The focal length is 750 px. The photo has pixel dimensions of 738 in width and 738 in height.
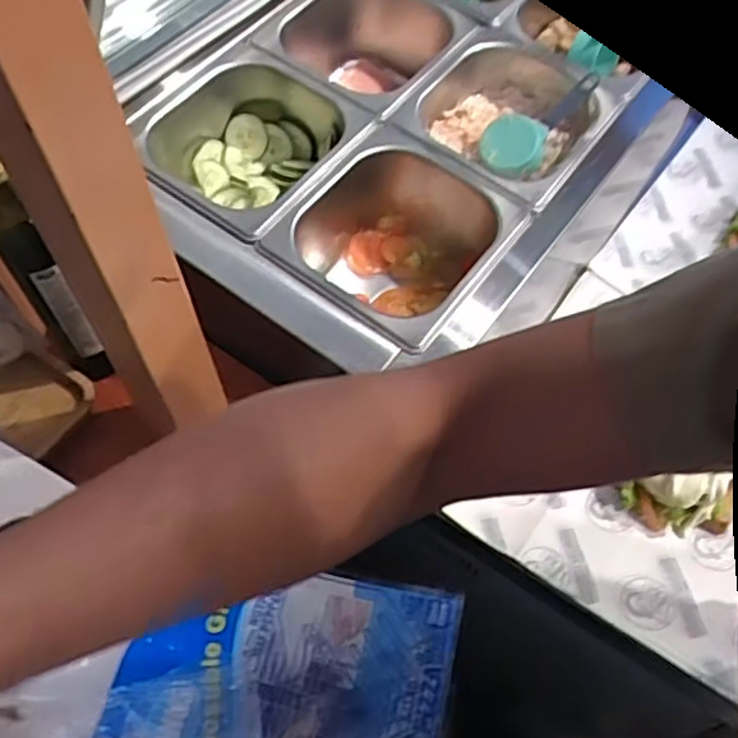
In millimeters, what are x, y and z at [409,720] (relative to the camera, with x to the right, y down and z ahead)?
(26, 228, 488)

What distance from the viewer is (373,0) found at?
2.629ft

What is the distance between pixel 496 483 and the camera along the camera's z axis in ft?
1.08

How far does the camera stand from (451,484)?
12.73 inches

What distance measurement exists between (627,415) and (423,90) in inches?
18.51

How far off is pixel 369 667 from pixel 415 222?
39.3 cm

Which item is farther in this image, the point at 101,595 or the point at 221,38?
the point at 221,38

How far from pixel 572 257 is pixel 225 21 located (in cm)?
41.1

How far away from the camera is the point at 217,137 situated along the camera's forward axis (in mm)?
723

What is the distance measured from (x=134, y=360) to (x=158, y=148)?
269 mm

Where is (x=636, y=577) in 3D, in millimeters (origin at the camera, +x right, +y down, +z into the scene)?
(216, 169, 609)

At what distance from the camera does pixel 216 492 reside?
0.26 m

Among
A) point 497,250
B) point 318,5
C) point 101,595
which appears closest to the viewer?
point 101,595

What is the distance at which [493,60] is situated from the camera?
2.407 feet

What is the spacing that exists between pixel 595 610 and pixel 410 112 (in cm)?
45.6

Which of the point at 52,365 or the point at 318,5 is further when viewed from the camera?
the point at 318,5

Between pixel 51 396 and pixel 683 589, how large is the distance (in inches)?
21.37

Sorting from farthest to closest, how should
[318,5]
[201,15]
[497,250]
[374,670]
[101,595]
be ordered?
[318,5] > [201,15] > [497,250] > [374,670] > [101,595]

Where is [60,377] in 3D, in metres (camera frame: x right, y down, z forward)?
(-0.265, 0.007, 0.648)

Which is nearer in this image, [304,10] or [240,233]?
[240,233]

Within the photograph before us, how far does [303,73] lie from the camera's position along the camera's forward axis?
2.280 feet

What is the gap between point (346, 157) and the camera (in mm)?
640

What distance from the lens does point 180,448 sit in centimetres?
26.7
